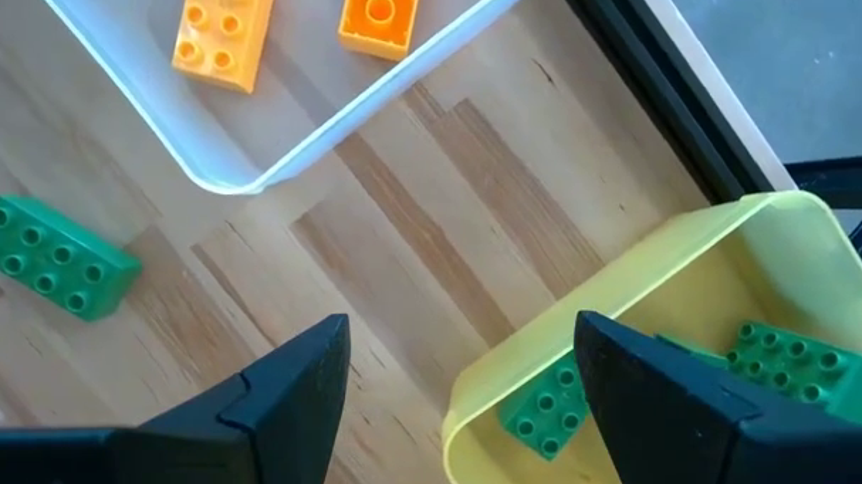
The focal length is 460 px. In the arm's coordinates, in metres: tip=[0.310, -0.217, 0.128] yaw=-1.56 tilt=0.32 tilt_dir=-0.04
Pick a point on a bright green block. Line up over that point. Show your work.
Bright green block: at (817, 372)
Spot straight below the gripper: (439, 276)
Gap right in the image ≈ 0.164 m
Gap up in the image ≈ -0.037 m
Image right, in the arm's axes = (cos(yaw), sin(yaw)) = (cos(-1.56), sin(-1.56)) = (0.011, -1.000)
Image up, in the arm's axes = (-sin(yaw), cos(yaw)) = (1.000, 0.011)
Move = gap right × image right + gap up × image up = 0.164 × (0.011, -1.000) + (-0.037) × (1.000, 0.011) = (-0.035, -0.164) m
New position = tip + move = (0.310, -0.217) + (-0.035, -0.164) = (0.275, -0.381) m
Distance to move = √((-0.035)² + (-0.164)²) = 0.168 m
Lined up already (within 0.02 m)? 0.168 ≥ 0.02, so no
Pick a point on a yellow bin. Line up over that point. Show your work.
Yellow bin: at (750, 259)
Spot straight below the gripper: (439, 276)
Gap right in the image ≈ 0.162 m
Gap up in the image ≈ 0.010 m
Image right, in the arm's axes = (cos(yaw), sin(yaw)) = (cos(-1.56), sin(-1.56)) = (0.011, -1.000)
Image up, in the arm's axes = (-sin(yaw), cos(yaw)) = (1.000, 0.011)
Move = gap right × image right + gap up × image up = 0.162 × (0.011, -1.000) + 0.010 × (1.000, 0.011) = (0.012, -0.162) m
New position = tip + move = (0.310, -0.217) + (0.012, -0.162) = (0.322, -0.379) m
Distance to move = √(0.012² + (-0.162)²) = 0.162 m
Lined up already (within 0.02 m)? 0.162 ≥ 0.02, so no
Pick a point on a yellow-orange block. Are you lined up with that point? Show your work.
Yellow-orange block: at (223, 19)
Spot straight below the gripper: (439, 276)
Gap right in the image ≈ -0.100 m
Gap up in the image ≈ 0.118 m
Image right, in the arm's axes = (cos(yaw), sin(yaw)) = (cos(-1.56), sin(-1.56)) = (0.011, -1.000)
Image up, in the arm's axes = (-sin(yaw), cos(yaw)) = (1.000, 0.011)
Move = gap right × image right + gap up × image up = -0.100 × (0.011, -1.000) + 0.118 × (1.000, 0.011) = (0.117, 0.101) m
New position = tip + move = (0.310, -0.217) + (0.117, 0.101) = (0.427, -0.116) m
Distance to move = √(0.117² + 0.101²) = 0.155 m
Lined up (within 0.02 m)? 0.155 ≥ 0.02, so no
